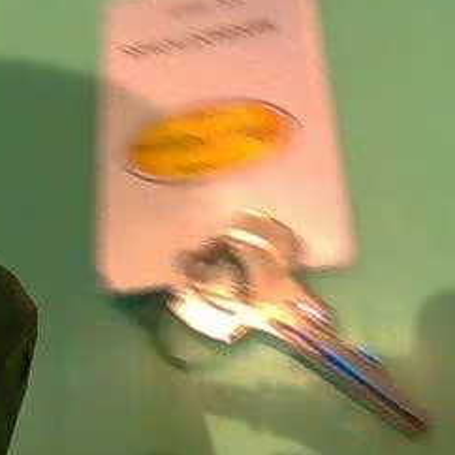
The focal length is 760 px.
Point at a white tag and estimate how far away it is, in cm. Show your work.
Pixel: (213, 117)
Endpoints: (98, 140), (331, 111)
Span in pixels = √((331 - 98)² + (140 - 111)²) = 235 px
Actual span ≈ 4.9 cm
Depth = focal length · actual span / span in pixels = 760 · 4.9 / 235 = 15.8 cm
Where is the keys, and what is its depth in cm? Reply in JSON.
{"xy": [273, 307], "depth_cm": 13.3}
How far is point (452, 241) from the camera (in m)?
0.134
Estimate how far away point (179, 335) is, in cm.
13.9
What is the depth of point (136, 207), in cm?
15.1
